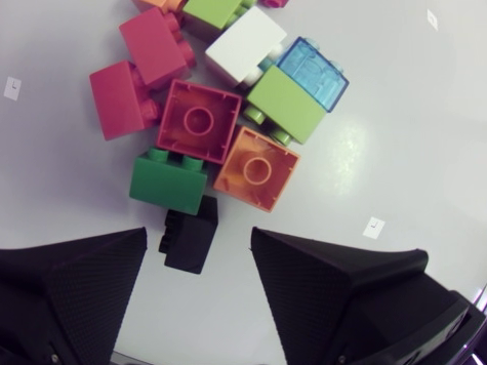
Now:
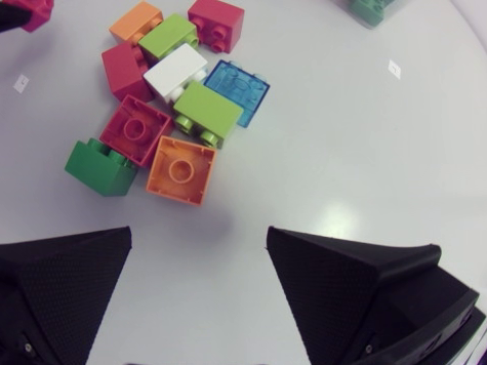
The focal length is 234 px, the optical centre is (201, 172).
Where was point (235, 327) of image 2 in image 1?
hidden
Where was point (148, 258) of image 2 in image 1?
[231, 249]
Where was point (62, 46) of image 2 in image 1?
[52, 27]
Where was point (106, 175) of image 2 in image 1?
[188, 193]
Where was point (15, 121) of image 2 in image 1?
[22, 135]
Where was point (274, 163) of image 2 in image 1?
[345, 132]
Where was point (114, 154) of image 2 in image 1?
[188, 161]
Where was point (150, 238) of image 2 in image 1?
[231, 230]
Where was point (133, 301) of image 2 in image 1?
[219, 290]
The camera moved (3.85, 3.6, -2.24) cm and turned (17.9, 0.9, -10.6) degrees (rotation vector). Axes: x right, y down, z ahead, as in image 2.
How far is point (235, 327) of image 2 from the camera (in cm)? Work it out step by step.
Same point in image 1: hidden, so can't triangulate
Depth ≈ 13.6 cm
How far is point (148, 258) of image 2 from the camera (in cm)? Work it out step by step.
Same point in image 1: (231, 249)
Lens distortion: too large to triangulate
Depth ≈ 14.2 cm
